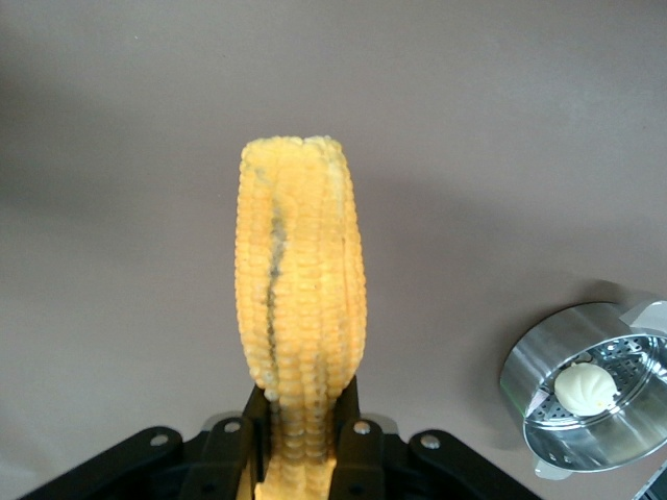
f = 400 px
(1) depth of the white bun at column 587, row 388
In centimeters, please. Round it. Format: JSON
Solution: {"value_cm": 56}
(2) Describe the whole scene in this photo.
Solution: A black gripper is holding an ear of yellow corn upright in the view, above a plain greyish surface. To the right is a shiny metal pot with a perforated insert and a round, pale bun-like item inside it.
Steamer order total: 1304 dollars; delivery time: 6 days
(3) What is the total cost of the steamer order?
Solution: The steamer order costs 1304 dollars in total.
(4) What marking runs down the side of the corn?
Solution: A dark greyish streak
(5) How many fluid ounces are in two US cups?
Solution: There are 16 US fluid ounces in two US cups.
(6) How far does the spot at pixel column 501, row 418 sit from the corn at column 300, row 302 in centimeters? Round it. Format: JSON
Solution: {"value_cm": 62}
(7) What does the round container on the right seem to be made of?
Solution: It seems to be made of shiny metal, probably stainless steel.
